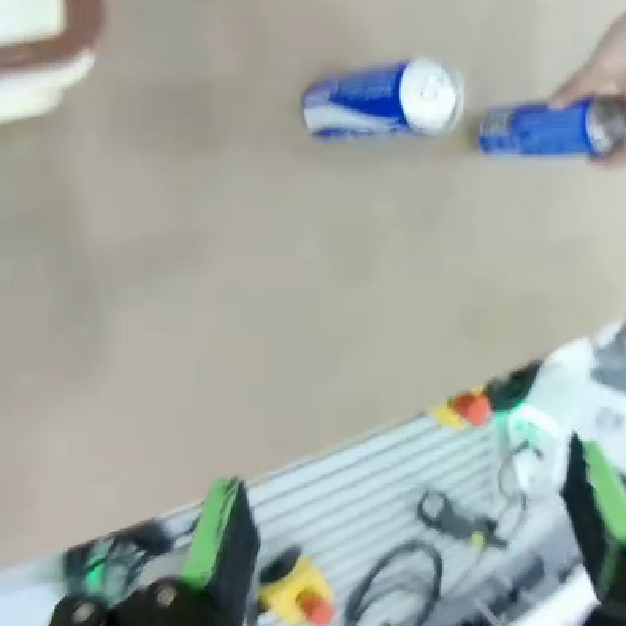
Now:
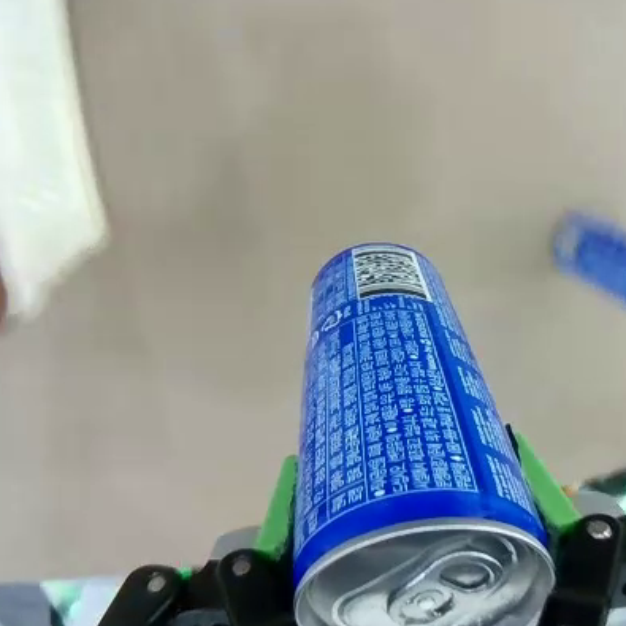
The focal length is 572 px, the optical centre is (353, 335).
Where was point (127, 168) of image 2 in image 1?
hidden
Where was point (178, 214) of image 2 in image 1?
[140, 88]
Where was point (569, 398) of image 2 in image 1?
[487, 291]
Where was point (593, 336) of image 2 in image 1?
[502, 231]
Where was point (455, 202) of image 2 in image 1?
hidden
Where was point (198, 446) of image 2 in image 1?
[146, 365]
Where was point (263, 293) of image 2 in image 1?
[223, 177]
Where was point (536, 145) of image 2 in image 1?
[455, 54]
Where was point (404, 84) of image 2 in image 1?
out of view
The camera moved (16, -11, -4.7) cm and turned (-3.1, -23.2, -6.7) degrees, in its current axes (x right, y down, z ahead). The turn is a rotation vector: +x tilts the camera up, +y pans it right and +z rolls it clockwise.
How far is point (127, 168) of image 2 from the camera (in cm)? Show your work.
Match in image 1: hidden, so can't triangulate
Depth: about 40.4 cm
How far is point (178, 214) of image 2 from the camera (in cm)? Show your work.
Match in image 1: (140, 88)
Lens distortion: too large to triangulate
Depth: about 42.4 cm
